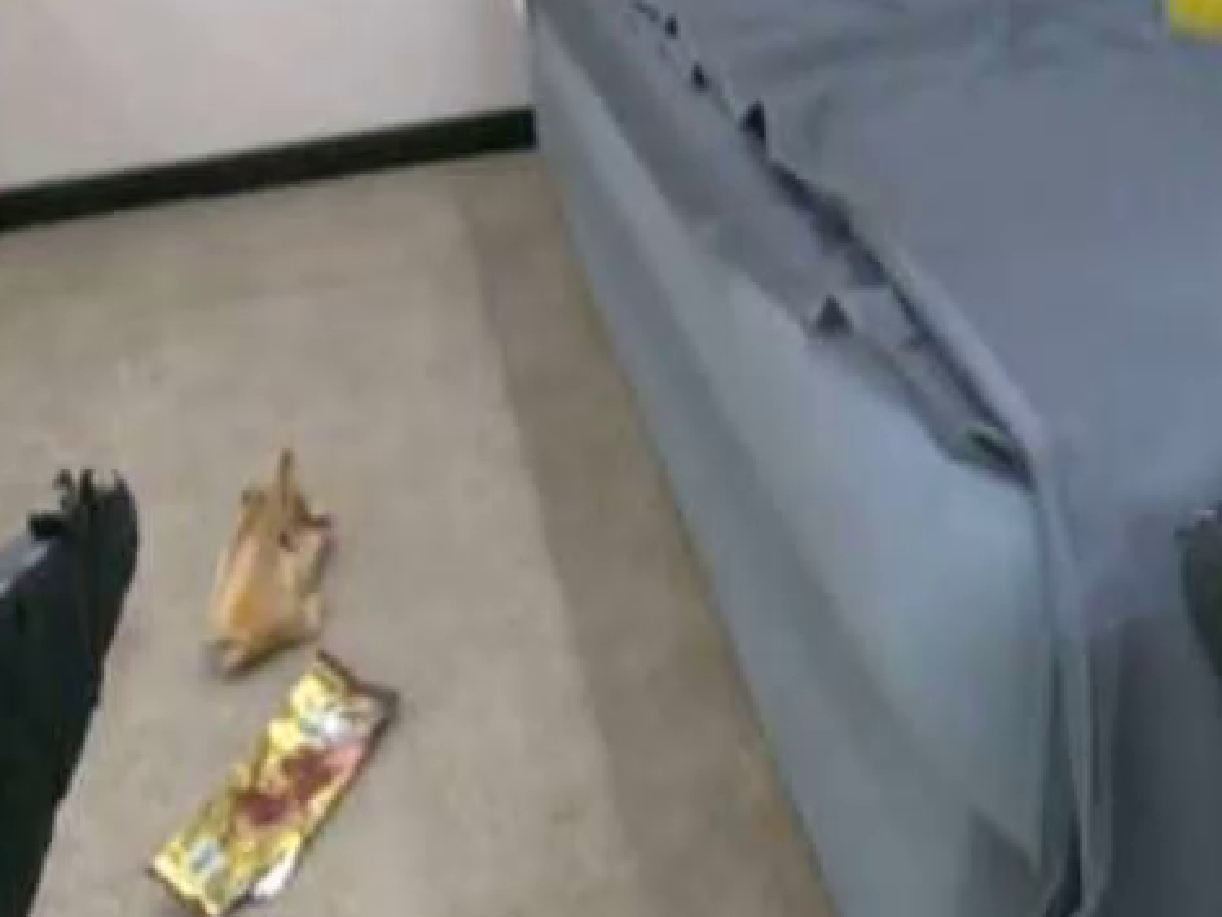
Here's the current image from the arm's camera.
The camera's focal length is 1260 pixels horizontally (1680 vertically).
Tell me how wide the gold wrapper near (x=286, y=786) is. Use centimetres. 6.9 cm
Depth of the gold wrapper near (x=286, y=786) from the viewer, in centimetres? 89.1 cm
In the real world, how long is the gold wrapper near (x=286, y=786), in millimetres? 197 mm
